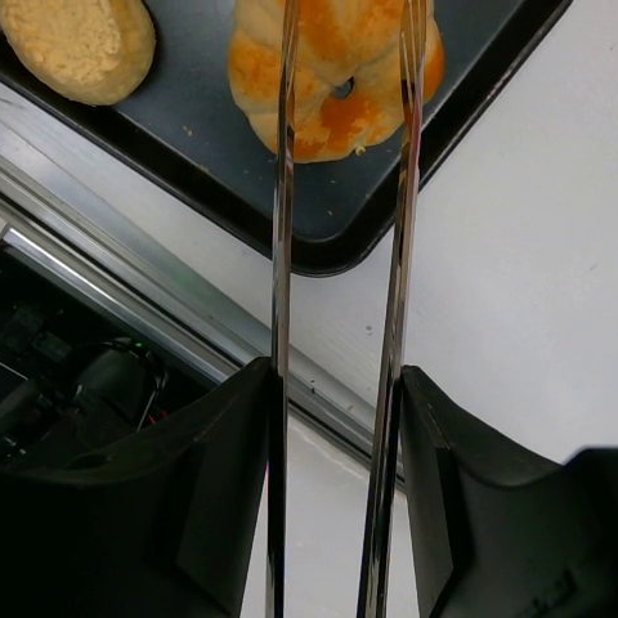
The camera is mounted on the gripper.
**What's the sideways direction that gets the gripper in line with the bread at (90, 48)?**
Left

**Seen in this image, does the dark tray at (182, 131) lie right or left of the gripper?**
Left

